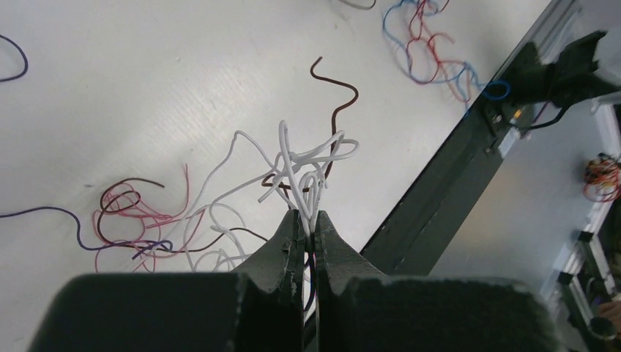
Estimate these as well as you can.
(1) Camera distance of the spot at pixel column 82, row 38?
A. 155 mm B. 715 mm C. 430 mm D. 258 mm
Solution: D.
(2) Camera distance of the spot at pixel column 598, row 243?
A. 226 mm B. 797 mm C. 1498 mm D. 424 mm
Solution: B.
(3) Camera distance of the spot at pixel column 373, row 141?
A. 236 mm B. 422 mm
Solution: B.
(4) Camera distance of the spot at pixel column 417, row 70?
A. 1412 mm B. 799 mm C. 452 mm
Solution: C.
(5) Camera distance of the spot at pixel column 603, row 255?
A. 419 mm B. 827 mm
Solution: B.
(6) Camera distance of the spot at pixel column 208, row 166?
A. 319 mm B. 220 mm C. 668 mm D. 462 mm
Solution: A.
